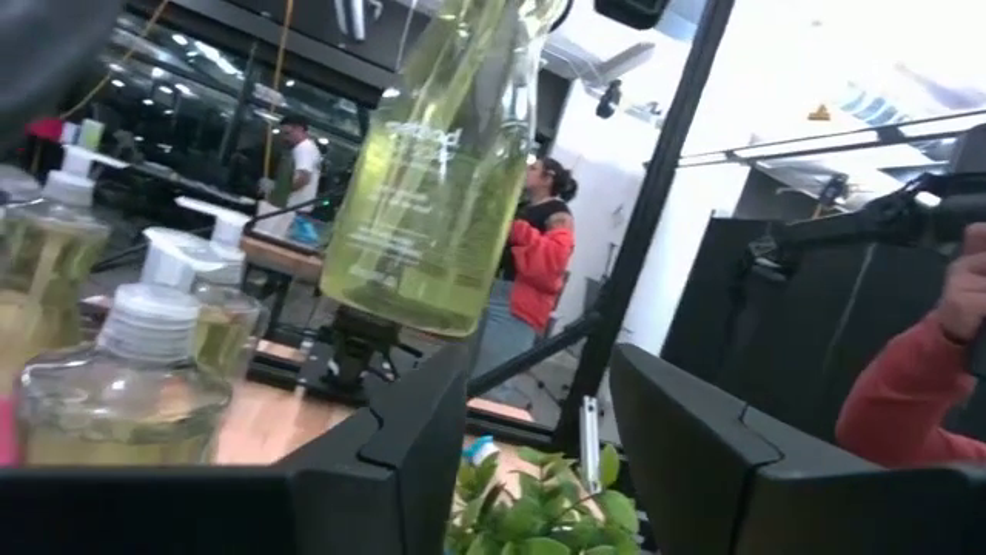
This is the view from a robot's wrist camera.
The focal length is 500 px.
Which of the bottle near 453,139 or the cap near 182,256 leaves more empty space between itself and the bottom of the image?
the bottle
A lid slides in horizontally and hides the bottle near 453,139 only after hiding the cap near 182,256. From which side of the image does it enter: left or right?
left
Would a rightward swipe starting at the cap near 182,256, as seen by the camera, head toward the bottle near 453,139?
yes
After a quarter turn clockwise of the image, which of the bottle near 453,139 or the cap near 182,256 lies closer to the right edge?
the bottle
